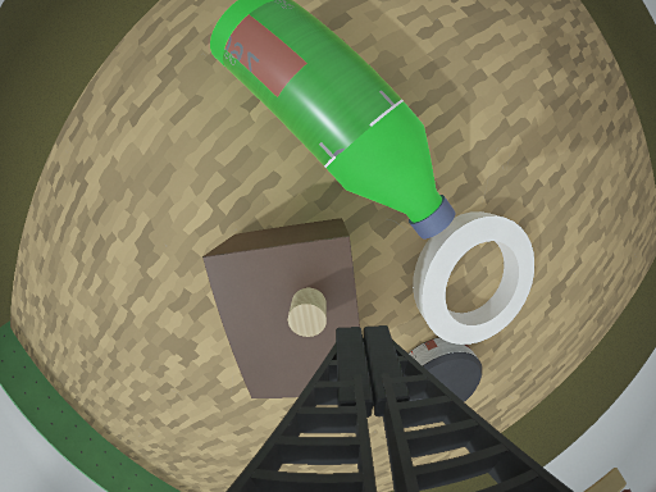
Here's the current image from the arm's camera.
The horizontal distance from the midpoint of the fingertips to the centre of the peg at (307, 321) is 0.028 meters.
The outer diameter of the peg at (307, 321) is 0.020 meters.
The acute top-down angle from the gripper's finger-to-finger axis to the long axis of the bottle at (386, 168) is 49 degrees.
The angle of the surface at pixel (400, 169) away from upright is 61 degrees.
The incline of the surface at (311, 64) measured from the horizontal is 1 degree.
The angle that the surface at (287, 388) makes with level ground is 0 degrees.
